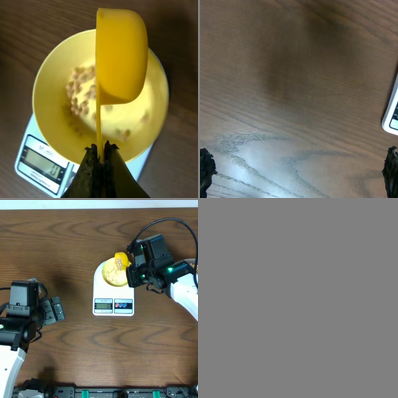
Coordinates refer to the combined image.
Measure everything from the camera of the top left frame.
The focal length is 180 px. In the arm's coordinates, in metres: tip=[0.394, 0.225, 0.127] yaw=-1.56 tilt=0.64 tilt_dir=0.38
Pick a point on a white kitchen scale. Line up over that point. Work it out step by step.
White kitchen scale: at (41, 161)
Going straight down, the gripper lands at: (124, 143)
Offset right in the picture: about -0.104 m
Offset up in the picture: about -0.025 m
Picture right, in the arm's axes = (cos(yaw), sin(yaw)) = (cos(-1.56), sin(-1.56)) = (0.011, -1.000)
Picture up, in the arm's axes = (-sin(yaw), cos(yaw)) = (1.000, 0.011)
Move = offset right * picture right + offset up * picture up = -0.104 * (0.011, -1.000) + (-0.025) * (1.000, 0.011) = (-0.026, 0.104) m
New position = tip + move = (0.394, 0.225) + (-0.026, 0.104) = (0.368, 0.329) m
Distance to move = sqrt((-0.026)^2 + 0.104^2) = 0.107 m
Lined up before moving (within 0.02 m)? 0.107 >= 0.02, so no
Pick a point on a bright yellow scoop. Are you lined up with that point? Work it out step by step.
Bright yellow scoop: at (121, 55)
Going straight down, the gripper lands at: (124, 143)
Offset right in the picture: about 0.015 m
Offset up in the picture: about 0.059 m
Picture right, in the arm's axes = (cos(yaw), sin(yaw)) = (cos(-1.56), sin(-1.56)) = (0.011, -1.000)
Picture up, in the arm's axes = (-sin(yaw), cos(yaw)) = (1.000, 0.011)
Move = offset right * picture right + offset up * picture up = 0.015 * (0.011, -1.000) + 0.059 * (1.000, 0.011) = (0.059, -0.014) m
New position = tip + move = (0.394, 0.225) + (0.059, -0.014) = (0.453, 0.211) m
Distance to move = sqrt(0.059^2 + (-0.014)^2) = 0.061 m
Lined up (within 0.02 m)? 0.061 >= 0.02, so no
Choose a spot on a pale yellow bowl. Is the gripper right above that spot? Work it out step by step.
Pale yellow bowl: at (46, 94)
Going straight down, the gripper lands at: (124, 143)
Offset right in the picture: about -0.067 m
Offset up in the picture: about 0.052 m
Picture right, in the arm's axes = (cos(yaw), sin(yaw)) = (cos(-1.56), sin(-1.56)) = (0.011, -1.000)
Picture up, in the arm's axes = (-sin(yaw), cos(yaw)) = (1.000, 0.011)
Move = offset right * picture right + offset up * picture up = -0.067 * (0.011, -1.000) + 0.052 * (1.000, 0.011) = (0.051, 0.068) m
New position = tip + move = (0.394, 0.225) + (0.051, 0.068) = (0.445, 0.293) m
Distance to move = sqrt(0.051^2 + 0.068^2) = 0.085 m
Lined up (within 0.02 m)? 0.085 >= 0.02, so no
